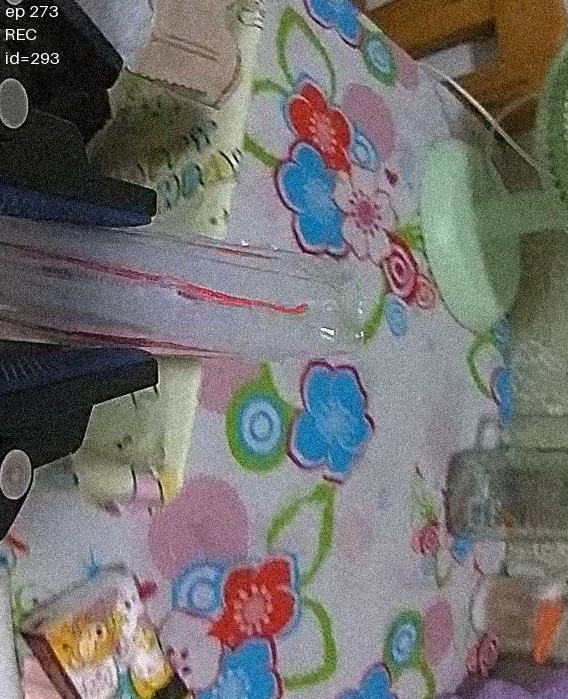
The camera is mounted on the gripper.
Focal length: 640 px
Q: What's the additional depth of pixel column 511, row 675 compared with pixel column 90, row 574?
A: approximately 268 mm
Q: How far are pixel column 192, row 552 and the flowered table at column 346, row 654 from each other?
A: approximately 155 mm
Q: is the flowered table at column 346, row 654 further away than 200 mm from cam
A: yep
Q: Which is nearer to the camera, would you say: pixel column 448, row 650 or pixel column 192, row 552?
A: pixel column 192, row 552
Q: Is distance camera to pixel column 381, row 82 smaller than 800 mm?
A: yep
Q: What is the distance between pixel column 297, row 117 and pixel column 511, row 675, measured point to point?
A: approximately 521 mm
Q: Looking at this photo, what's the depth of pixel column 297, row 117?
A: approximately 388 mm
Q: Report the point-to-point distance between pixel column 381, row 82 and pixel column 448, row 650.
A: approximately 469 mm
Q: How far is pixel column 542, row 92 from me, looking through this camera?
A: approximately 416 mm
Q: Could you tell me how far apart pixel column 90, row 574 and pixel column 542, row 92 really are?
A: approximately 424 mm
